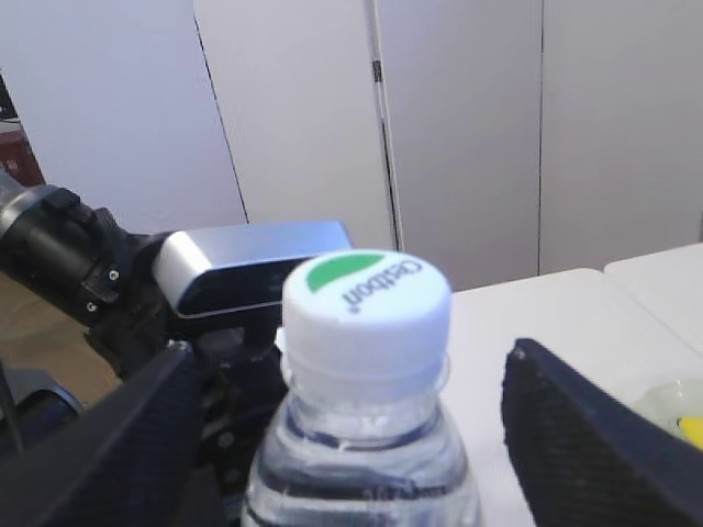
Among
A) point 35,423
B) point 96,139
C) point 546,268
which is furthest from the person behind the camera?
point 546,268

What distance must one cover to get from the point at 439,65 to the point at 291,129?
38.3 cm

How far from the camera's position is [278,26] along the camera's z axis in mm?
1216

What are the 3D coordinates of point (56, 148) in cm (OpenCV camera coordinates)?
(-69.7, -22.1, 127.6)

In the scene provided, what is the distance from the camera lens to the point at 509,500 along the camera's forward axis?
1.704 ft

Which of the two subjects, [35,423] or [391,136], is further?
[391,136]

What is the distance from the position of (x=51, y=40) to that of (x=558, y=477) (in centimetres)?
138.0

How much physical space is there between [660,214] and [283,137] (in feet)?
3.033

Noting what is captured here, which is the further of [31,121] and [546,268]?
[546,268]

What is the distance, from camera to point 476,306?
815 mm

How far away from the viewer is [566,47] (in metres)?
1.296

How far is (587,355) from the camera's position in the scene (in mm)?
684

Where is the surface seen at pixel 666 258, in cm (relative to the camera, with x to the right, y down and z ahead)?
(49.2, 2.5, 85.6)

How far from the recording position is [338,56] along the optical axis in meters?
1.229

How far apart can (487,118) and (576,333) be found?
0.764m

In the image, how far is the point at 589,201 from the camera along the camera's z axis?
1416 millimetres

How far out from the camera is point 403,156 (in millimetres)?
1338

